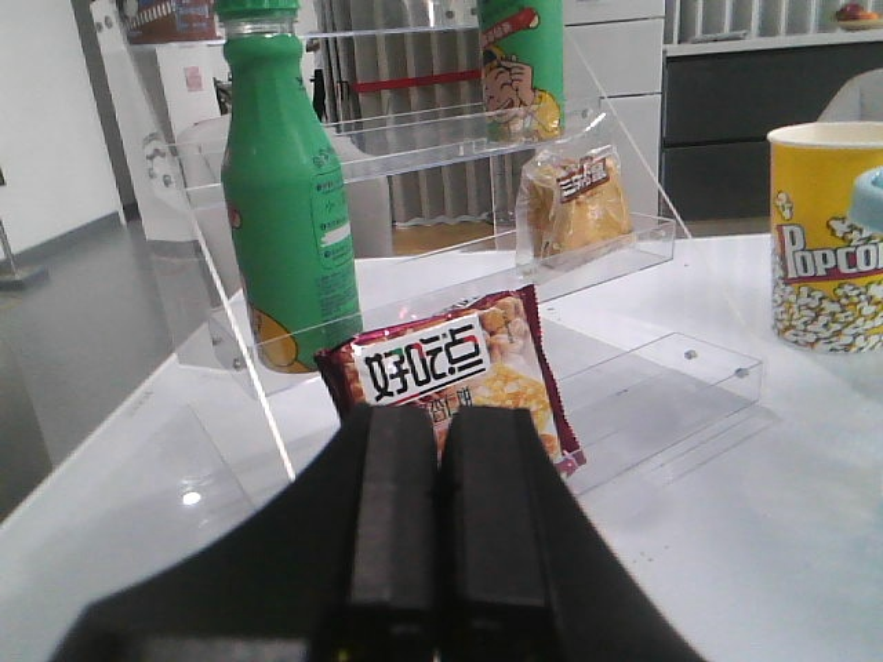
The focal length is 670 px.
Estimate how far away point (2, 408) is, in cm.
75.9
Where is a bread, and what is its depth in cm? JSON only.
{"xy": [573, 203], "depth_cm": 48.1}
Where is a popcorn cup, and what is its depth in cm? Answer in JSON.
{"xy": [827, 235], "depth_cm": 53.0}
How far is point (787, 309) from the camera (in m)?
0.580
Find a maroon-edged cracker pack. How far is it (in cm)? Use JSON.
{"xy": [455, 366], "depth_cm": 38.0}
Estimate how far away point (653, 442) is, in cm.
47.2
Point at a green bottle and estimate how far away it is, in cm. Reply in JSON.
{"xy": [287, 207], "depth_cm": 35.7}
